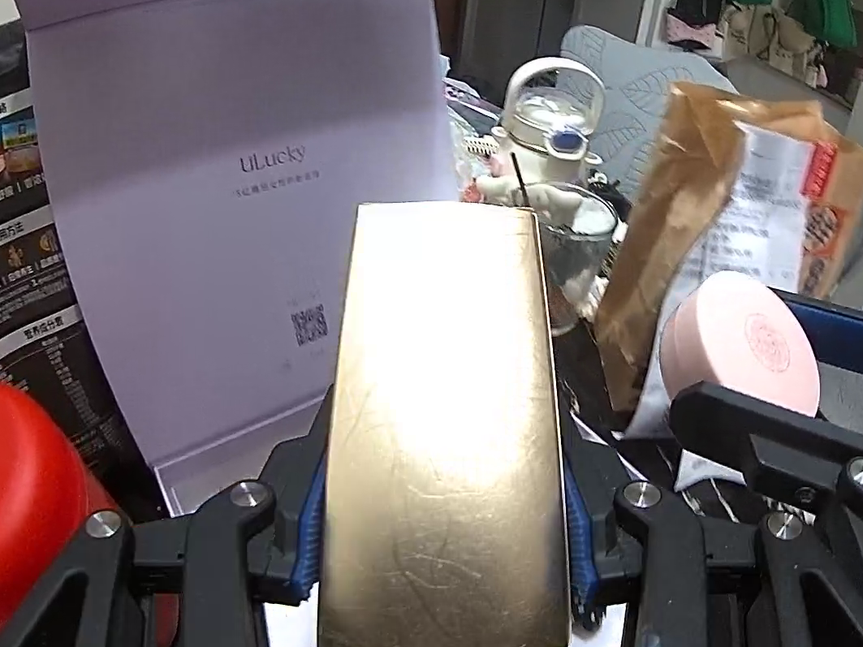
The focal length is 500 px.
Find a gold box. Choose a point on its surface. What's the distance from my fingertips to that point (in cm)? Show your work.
Where the fingertips would meet: pixel (438, 399), depth ~ 13.1 cm
Gold box: pixel (442, 434), depth ~ 9.1 cm
Forward = object depth - fingertip depth = 9.1 - 13.1 = -4.0 cm
Right of the fingertips ~ 0.1 cm
Down from the fingertips ~ -0.4 cm
Straight-line distance = sqrt(forward**2 + right**2 + down**2) = sqrt((-4.0)**2 + 0.1**2 + (-0.4)**2) = 4.0 cm
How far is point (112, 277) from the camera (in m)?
0.19
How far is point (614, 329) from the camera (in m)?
0.37
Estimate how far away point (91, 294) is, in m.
0.19
